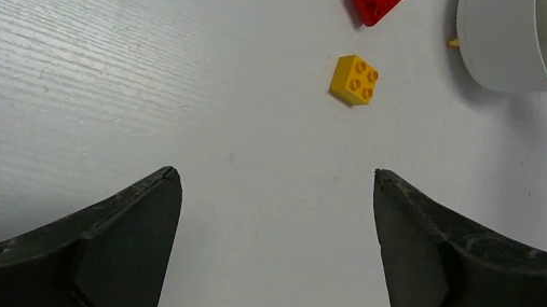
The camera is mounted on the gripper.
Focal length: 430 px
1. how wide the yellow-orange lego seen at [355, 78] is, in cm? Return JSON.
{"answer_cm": 3.6}
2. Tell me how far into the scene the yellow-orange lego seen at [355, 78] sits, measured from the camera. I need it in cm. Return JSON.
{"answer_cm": 34.7}
